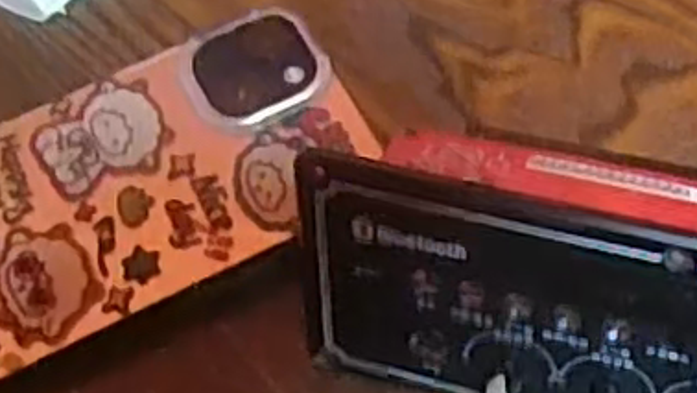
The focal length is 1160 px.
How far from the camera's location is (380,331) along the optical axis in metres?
0.254

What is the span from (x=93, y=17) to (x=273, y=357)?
4.62 inches

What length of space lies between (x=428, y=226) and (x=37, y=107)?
0.411 ft

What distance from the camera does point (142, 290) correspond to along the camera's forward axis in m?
0.276

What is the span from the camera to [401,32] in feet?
1.046

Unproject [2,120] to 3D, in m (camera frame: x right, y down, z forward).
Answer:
(-0.091, -0.020, 0.309)

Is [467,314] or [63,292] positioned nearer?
[467,314]

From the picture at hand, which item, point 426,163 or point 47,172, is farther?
point 47,172

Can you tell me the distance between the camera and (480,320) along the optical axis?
24.2 centimetres

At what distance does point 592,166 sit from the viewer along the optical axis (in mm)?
254

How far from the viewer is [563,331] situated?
235 millimetres

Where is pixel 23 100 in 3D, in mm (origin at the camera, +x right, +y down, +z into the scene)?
(-88, -26, 316)

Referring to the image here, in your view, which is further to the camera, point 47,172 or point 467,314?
point 47,172

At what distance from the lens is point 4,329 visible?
0.891ft

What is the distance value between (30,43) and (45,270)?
0.079 meters

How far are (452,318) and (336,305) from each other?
0.086ft

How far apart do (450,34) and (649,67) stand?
0.054 metres

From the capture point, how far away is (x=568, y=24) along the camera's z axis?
0.315 meters

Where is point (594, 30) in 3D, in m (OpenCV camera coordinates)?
(0.067, -0.045, 0.314)

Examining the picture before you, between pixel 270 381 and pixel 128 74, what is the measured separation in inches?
3.55

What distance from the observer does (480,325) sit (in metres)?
0.243
